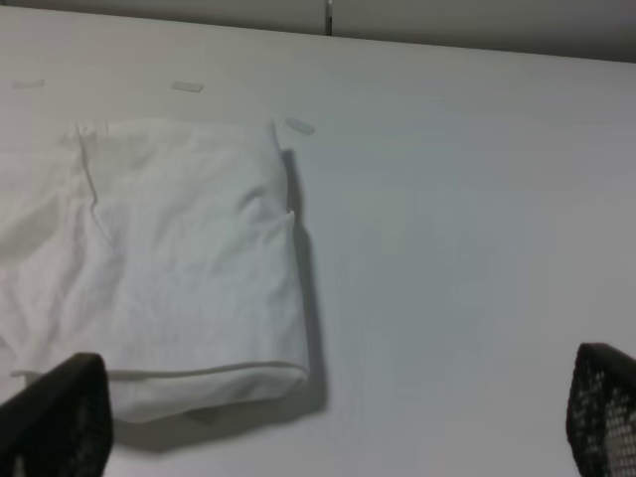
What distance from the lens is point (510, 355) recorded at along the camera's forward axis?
1.310 ft

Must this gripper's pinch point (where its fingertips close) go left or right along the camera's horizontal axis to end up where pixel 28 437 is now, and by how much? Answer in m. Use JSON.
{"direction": "left", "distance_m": 0.047}

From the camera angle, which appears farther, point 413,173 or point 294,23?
point 294,23

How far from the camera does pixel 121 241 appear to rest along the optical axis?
42.7cm

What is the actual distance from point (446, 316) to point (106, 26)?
1.704 feet

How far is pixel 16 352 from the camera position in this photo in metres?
0.383

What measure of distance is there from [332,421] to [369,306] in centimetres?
9.2

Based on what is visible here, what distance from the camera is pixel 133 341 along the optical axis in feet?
1.179

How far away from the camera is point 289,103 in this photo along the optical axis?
59.4cm

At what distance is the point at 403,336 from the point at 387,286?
44 mm

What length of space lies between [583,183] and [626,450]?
45.7 cm

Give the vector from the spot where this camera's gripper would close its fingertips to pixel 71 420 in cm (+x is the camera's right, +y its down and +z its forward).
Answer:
(-4.6, 0.0, -1.7)

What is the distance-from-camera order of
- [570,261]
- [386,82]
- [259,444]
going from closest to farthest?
[259,444]
[570,261]
[386,82]

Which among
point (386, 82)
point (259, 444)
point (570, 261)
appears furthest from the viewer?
point (386, 82)

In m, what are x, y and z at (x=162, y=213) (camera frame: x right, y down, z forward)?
(-0.113, -0.021, 0.441)

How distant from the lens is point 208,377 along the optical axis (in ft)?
1.128

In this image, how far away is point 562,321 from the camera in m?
0.417

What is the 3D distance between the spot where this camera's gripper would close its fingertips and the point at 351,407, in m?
0.264

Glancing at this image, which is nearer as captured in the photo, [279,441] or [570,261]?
[279,441]

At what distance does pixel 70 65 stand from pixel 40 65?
0.031m

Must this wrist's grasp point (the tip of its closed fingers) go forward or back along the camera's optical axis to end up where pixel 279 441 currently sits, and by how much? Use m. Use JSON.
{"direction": "forward", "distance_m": 0.239}

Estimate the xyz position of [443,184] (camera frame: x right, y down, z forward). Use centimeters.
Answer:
(11.0, -5.0, 51.5)

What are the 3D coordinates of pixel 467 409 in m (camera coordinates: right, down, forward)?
(0.094, 0.104, 0.373)

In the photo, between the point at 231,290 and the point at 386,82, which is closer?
the point at 231,290

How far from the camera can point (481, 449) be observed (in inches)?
13.99

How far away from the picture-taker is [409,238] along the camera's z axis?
1.549ft

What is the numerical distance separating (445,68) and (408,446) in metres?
0.418
